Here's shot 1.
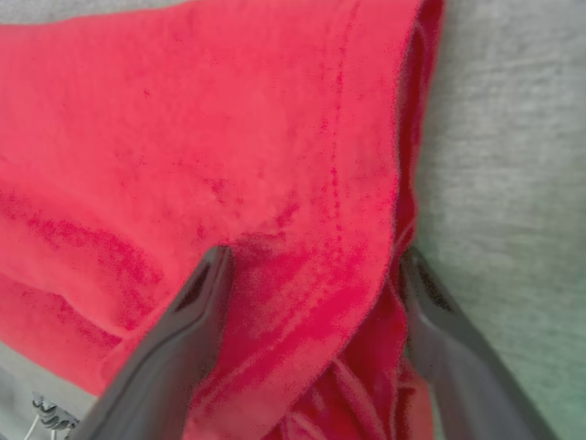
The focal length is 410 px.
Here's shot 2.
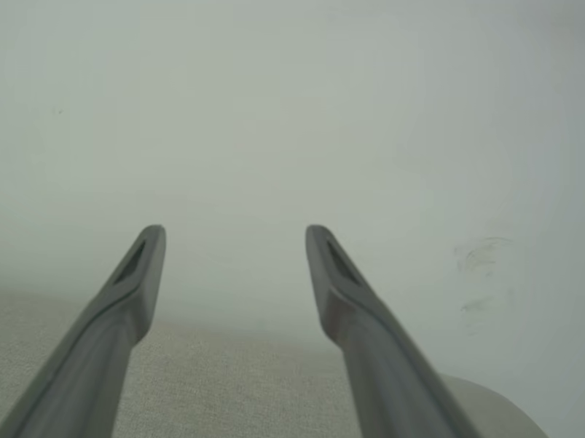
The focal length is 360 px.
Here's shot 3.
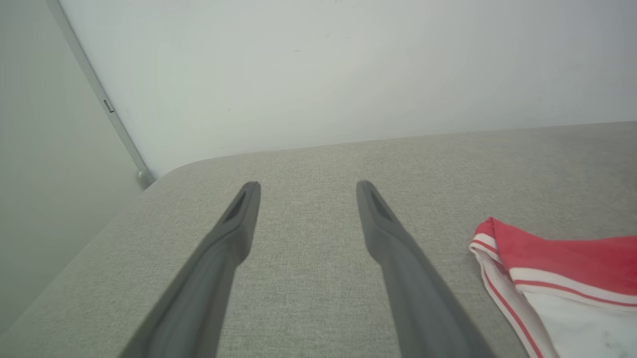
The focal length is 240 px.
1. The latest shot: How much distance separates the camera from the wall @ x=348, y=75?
0.59m
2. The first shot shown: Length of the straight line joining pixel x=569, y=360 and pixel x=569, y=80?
0.05m
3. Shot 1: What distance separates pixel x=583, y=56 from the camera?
0.06m
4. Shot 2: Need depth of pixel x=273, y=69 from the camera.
0.54m
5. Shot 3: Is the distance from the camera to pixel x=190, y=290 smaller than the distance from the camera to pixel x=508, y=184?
Yes
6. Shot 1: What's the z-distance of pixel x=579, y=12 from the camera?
0.06m
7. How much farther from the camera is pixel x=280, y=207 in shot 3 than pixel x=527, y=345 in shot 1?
0.24m
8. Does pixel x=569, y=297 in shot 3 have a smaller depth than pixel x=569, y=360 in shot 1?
No
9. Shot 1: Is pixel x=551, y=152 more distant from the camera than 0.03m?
Yes
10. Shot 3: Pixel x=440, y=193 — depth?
0.29m
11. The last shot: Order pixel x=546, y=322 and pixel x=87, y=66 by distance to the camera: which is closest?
Pixel x=546, y=322
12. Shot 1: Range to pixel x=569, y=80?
0.06m
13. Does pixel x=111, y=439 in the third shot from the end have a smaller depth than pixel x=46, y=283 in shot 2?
Yes
